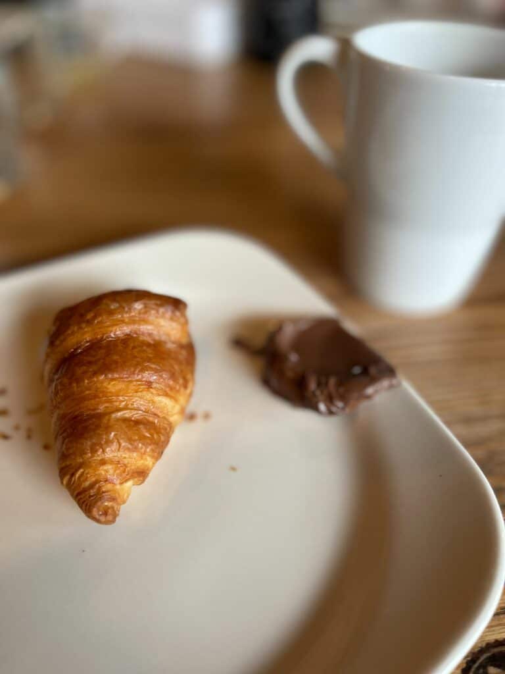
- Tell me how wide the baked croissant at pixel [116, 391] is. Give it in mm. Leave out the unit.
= 49
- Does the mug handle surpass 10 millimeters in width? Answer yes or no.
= yes
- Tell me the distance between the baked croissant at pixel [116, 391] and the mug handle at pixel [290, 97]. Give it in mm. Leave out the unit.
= 152
